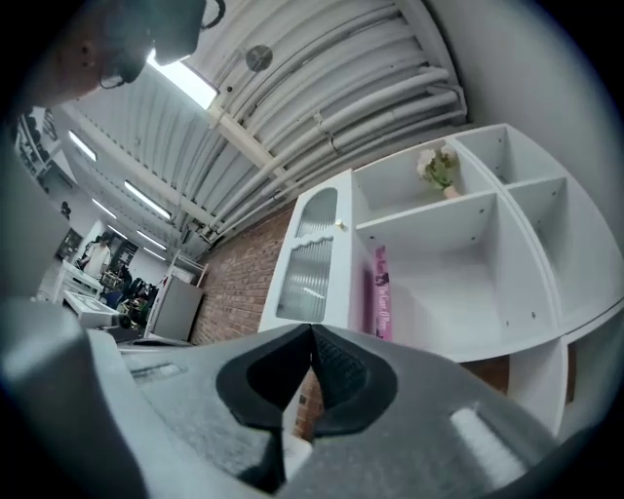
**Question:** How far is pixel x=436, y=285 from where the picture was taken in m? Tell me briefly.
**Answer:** The picture puts pixel x=436, y=285 at a depth of 0.399 m.

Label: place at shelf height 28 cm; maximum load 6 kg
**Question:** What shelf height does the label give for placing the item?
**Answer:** The label gives a shelf height of 28 cm.

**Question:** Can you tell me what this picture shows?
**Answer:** A wide-angle view past a gripper's jaws shows a white shelving cabinet with a glass-paned door, flowers and a pink item on its shelves, with a brick wall and a room with a person in the background.

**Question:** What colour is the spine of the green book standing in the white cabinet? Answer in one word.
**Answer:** Pink

